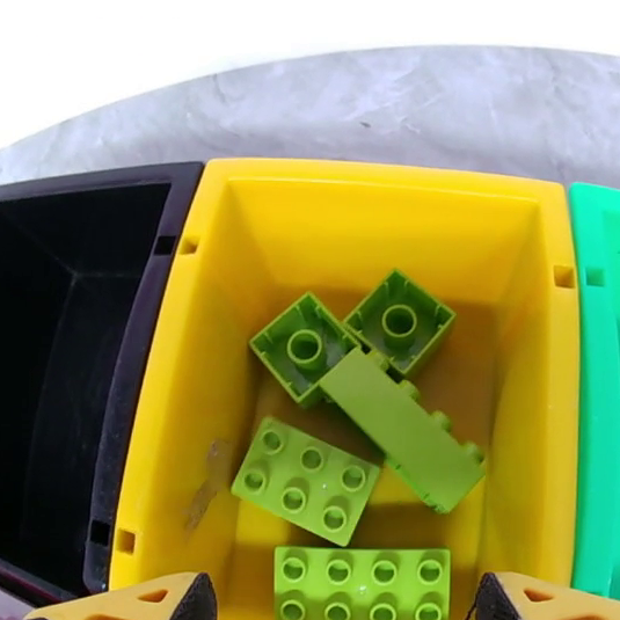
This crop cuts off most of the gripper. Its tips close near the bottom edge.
Please find the distance between the yellow bin seen at 213,290 and the gripper's fingertips.
~101 mm
